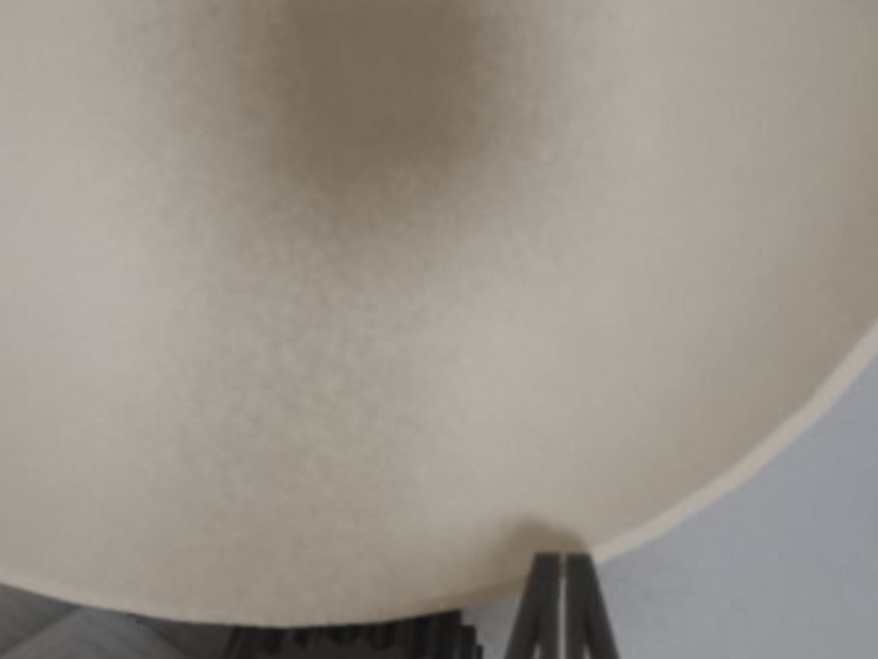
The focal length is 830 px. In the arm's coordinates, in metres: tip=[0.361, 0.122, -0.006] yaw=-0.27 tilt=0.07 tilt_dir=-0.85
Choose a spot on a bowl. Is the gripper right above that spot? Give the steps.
Bowl: pixel (430, 176)
Where the gripper would land: (560, 526)
Error right in the picture ≈ -0.018 m
Error up in the picture ≈ 0.041 m
Picture right, in the arm's axes = (cos(yaw), sin(yaw)) = (cos(-0.27), sin(-0.27)) = (0.964, -0.267)
Picture up, in the arm's axes = (-sin(yaw), cos(yaw)) = (0.267, 0.964)
Move = error right × picture right + error up × picture up = -0.018 × (0.964, -0.267) + 0.041 × (0.267, 0.964) = (-0.006, 0.044) m
Target = tip + move = (0.361, 0.122) + (-0.006, 0.044) = (0.355, 0.166) m
Length of the move = √((-0.006)² + 0.044²) = 0.044 m
Lined up (within 0.02 m)? 0.044 ≥ 0.02, so no
